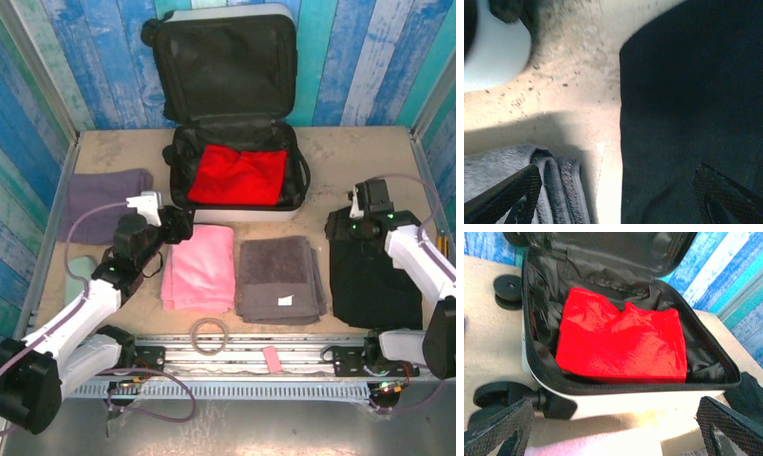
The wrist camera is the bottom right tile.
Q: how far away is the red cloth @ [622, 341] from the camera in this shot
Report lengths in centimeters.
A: about 33.1 centimeters
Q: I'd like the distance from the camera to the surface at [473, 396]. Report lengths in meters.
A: about 0.201 meters
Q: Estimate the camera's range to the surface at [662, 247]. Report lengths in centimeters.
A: about 45.4 centimeters
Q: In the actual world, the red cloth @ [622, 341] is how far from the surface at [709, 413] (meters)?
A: about 0.251 meters
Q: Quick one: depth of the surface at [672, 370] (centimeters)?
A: about 34.7 centimeters
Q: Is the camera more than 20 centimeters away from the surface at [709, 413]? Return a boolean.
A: false
